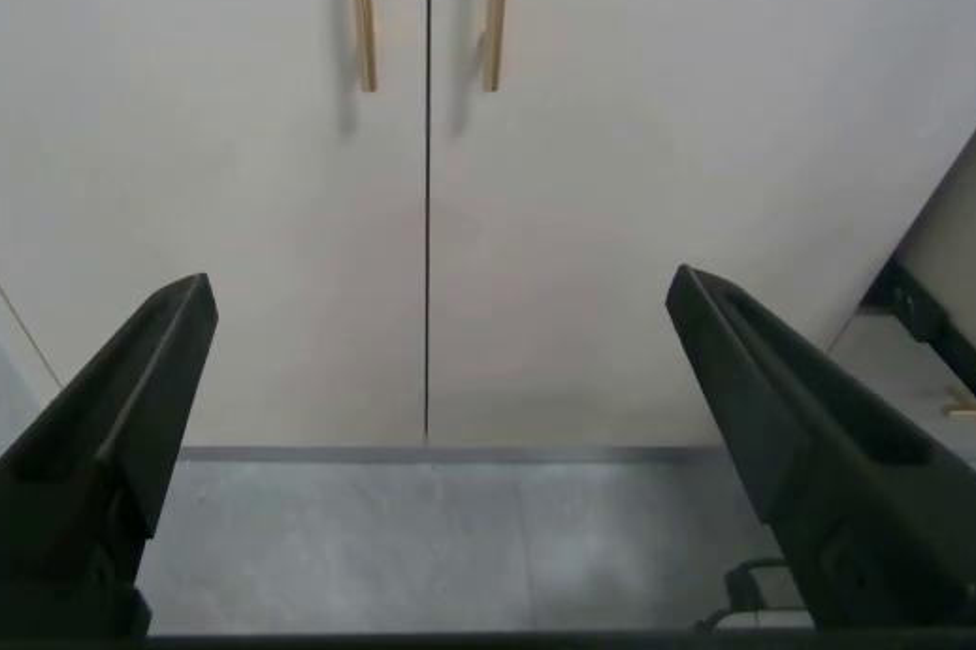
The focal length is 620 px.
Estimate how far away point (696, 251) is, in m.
0.494
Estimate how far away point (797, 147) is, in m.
0.430
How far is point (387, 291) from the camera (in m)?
0.518
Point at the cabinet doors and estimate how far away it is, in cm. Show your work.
Position in the image: (590, 236)
Opposite edges: (432, 209), (920, 209)
Apparent size = 920 - 432 = 488 px
Actual size ≈ 38.0 cm
Distance = focal length × actual size / apparent size = 620 × 38.0 / 488 = 48.3 cm
